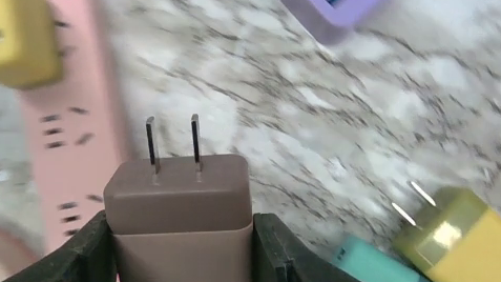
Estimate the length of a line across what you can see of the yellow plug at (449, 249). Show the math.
True span: about 4.0 cm
Edge pixels: (427, 275), (487, 205)
Span in the image = sqrt((487 - 427)^2 + (275 - 205)^2) = 92 px
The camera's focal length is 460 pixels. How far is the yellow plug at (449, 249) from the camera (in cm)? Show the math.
Distance from the camera = focal length * true span / span in the image = 460 * 4.0 / 92 = 20.0 cm
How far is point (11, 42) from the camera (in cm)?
17.0
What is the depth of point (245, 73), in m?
0.23
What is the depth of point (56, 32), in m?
0.21
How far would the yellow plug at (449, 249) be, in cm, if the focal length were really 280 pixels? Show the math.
Distance from the camera = focal length * true span / span in the image = 280 * 4.0 / 92 = 12.2 cm
